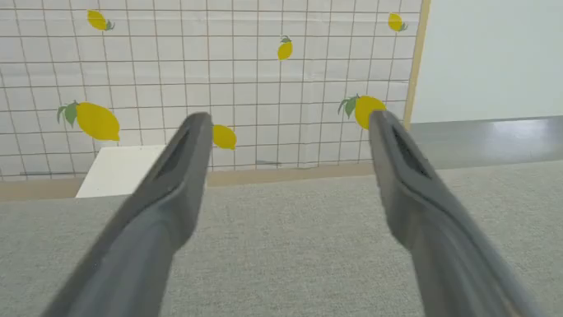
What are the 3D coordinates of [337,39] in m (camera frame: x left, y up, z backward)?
(-0.112, 0.242, -0.794)

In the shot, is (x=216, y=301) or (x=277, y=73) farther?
(x=277, y=73)

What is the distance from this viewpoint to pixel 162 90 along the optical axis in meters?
0.793

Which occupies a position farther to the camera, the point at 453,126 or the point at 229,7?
the point at 453,126

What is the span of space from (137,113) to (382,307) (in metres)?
0.677

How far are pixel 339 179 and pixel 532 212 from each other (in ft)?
0.564

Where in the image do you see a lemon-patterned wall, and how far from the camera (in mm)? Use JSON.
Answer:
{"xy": [79, 21], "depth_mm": 697}

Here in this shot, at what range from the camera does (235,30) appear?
752 millimetres

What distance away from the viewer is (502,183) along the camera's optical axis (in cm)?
40.5

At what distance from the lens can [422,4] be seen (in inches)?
30.86

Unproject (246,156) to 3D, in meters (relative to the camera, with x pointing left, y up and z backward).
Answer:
(0.079, 0.007, -0.904)

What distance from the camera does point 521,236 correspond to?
0.326m

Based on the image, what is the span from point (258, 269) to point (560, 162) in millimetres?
392

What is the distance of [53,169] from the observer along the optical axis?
0.846 m

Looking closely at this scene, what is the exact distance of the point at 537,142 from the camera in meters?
1.205

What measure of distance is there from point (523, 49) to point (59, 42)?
1145 mm

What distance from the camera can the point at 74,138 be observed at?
32.19 inches

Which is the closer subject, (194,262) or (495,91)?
(194,262)
